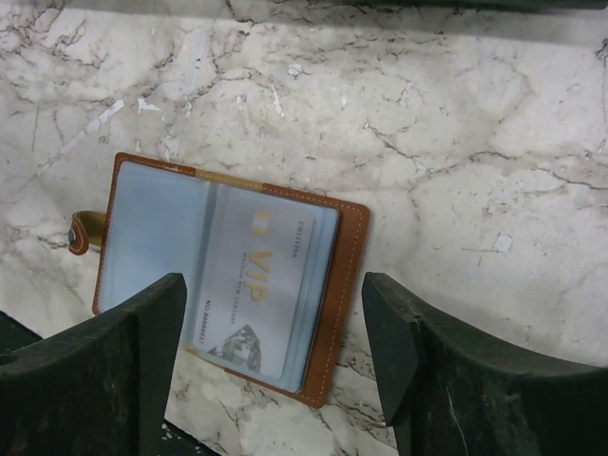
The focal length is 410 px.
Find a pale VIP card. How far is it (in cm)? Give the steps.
Pixel: (261, 230)
Edge pixels: (234, 363), (267, 197)
Span in the image = √((267 - 234)² + (363 - 197)²) = 169 px
Actual span ≈ 8.8 cm
Depth = focal length × actual span / span in the image = 410 × 8.8 / 169 = 21.3 cm
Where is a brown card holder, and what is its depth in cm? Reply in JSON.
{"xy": [90, 227], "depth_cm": 25.0}
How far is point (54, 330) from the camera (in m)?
0.284
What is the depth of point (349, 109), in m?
0.201
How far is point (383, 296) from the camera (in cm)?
12.2
